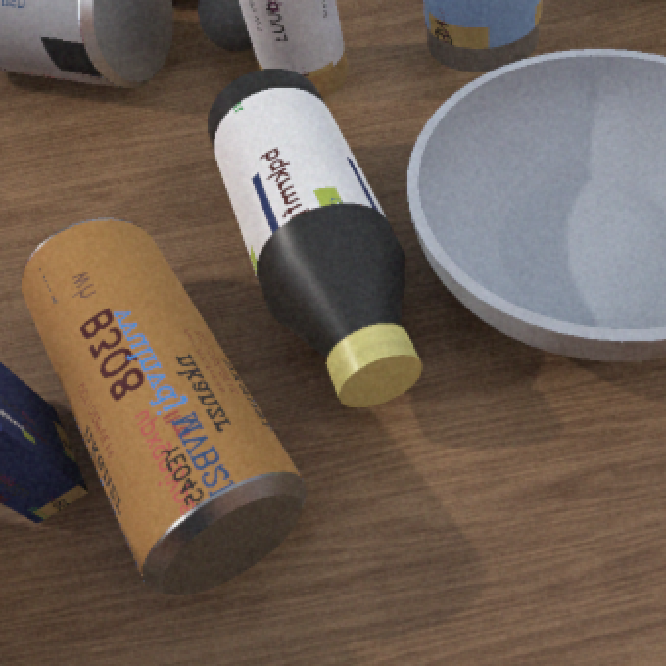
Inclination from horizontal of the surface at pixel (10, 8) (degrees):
56
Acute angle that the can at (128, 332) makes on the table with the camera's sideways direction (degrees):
58
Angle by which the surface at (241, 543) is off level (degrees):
90
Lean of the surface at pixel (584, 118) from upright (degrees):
41
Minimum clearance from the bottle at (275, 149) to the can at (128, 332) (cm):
2
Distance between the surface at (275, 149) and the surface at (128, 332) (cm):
9
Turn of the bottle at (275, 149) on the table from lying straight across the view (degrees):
71
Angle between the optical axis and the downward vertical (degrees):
33
